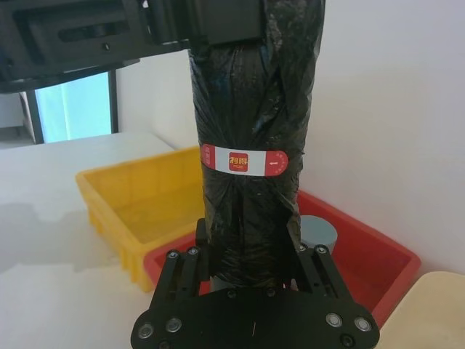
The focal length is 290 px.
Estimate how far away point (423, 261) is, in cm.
30.9
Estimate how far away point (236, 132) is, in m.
0.107
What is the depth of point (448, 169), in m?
0.268
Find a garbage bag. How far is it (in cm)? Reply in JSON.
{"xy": [252, 86], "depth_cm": 9.8}
